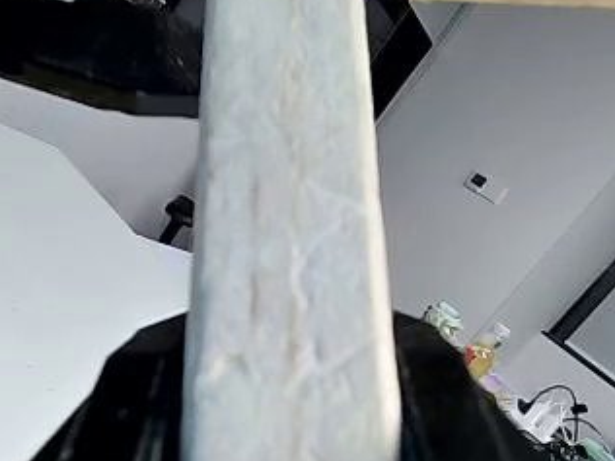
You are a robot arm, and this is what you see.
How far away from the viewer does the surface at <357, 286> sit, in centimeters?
7
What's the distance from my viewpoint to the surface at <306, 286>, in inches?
3
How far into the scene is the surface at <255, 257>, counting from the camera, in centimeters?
7
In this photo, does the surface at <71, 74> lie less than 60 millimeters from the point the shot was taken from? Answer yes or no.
No
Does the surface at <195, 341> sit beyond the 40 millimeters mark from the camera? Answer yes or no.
Yes
